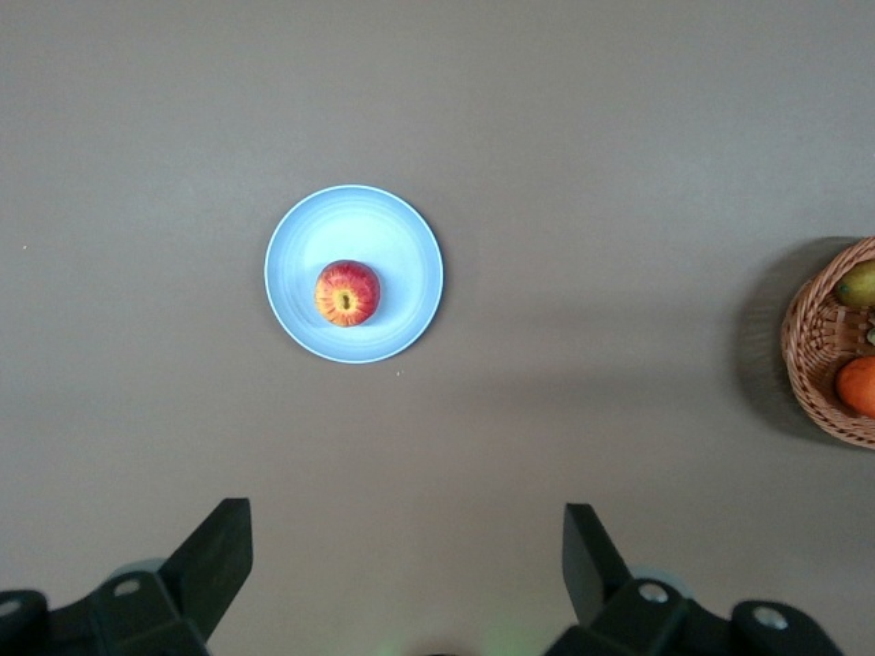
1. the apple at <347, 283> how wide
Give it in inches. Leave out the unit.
2.6
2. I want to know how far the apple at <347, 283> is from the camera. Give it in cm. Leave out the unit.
55.3
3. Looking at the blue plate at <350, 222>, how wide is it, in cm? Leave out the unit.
19.8
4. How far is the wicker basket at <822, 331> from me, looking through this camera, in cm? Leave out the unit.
61.5
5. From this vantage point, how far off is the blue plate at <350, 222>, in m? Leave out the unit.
0.598
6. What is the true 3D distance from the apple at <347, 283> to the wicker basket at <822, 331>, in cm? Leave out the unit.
54.9
